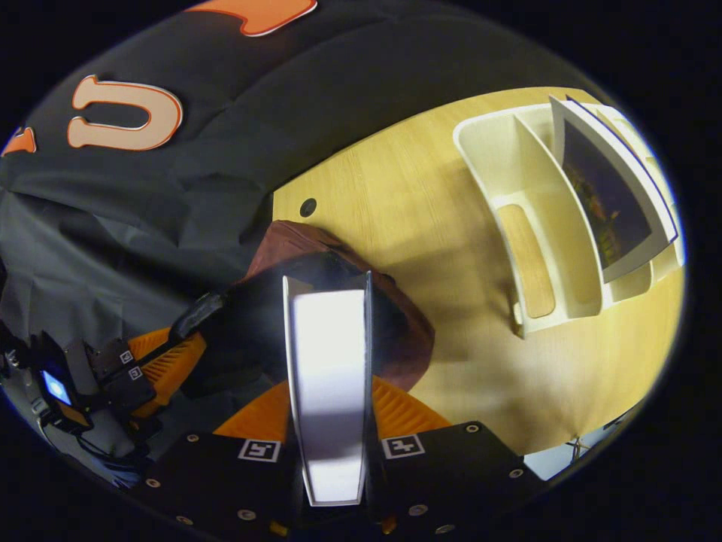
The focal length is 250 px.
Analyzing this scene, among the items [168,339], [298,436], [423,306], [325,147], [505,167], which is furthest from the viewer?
[325,147]

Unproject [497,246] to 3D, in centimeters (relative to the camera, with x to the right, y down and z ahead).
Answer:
(18.6, -3.8, 28.8)

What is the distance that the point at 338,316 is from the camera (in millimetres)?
98

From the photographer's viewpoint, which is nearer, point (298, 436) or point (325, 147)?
point (298, 436)

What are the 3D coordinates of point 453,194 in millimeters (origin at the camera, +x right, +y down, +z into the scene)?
(144, -130, 333)

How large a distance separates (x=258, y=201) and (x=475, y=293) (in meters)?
0.539

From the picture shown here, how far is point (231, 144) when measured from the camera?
371mm

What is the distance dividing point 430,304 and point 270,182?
0.486 m

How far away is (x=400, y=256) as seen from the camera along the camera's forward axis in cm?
36.3

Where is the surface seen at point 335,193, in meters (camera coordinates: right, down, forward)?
(-0.049, -0.178, 0.467)

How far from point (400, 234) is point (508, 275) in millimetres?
177

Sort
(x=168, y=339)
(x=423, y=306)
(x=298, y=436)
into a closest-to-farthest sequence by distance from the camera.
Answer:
(x=298, y=436), (x=168, y=339), (x=423, y=306)

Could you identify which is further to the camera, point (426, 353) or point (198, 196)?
point (198, 196)

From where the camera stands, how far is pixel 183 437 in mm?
50

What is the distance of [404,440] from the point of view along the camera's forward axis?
0.219 ft

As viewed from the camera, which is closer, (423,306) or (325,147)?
(423,306)

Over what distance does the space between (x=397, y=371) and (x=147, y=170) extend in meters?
0.661

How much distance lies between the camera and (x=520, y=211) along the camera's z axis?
0.280 metres

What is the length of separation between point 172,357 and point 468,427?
225 mm

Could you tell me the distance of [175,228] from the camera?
19.78 inches

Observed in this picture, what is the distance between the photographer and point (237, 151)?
0.397m

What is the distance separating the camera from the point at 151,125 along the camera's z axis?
0.767ft

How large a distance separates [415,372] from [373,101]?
50.5 centimetres
